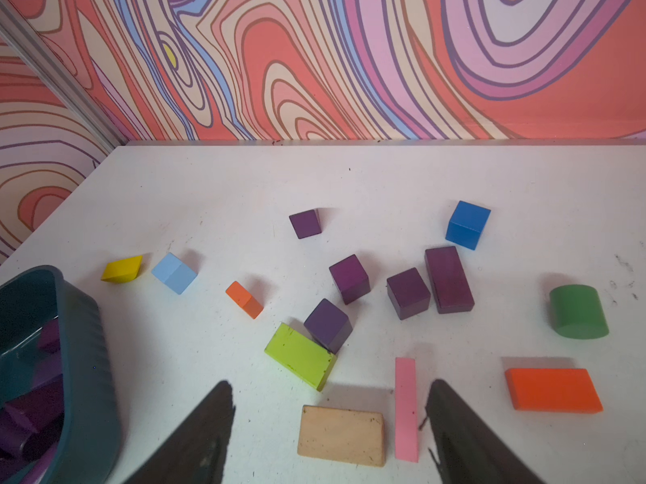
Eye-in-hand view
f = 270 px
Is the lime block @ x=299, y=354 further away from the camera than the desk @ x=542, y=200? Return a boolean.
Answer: False
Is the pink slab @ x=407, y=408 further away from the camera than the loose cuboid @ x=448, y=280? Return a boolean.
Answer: False
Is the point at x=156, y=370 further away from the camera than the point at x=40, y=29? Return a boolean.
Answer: False
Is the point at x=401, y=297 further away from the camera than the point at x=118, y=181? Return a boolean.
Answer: False
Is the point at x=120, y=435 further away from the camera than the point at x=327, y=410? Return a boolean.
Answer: True
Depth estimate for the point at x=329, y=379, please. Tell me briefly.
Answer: Around 9.6 inches.
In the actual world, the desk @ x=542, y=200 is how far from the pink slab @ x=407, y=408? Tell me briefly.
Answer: That's roughly 10.2 inches.
